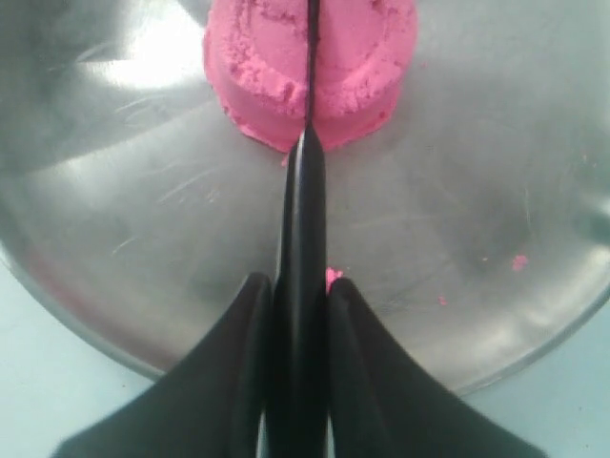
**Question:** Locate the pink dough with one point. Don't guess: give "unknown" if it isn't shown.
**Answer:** (352, 57)

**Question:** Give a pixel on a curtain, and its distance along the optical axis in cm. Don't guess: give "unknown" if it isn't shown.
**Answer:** unknown

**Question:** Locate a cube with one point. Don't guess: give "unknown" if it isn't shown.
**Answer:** unknown

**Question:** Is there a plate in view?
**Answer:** yes

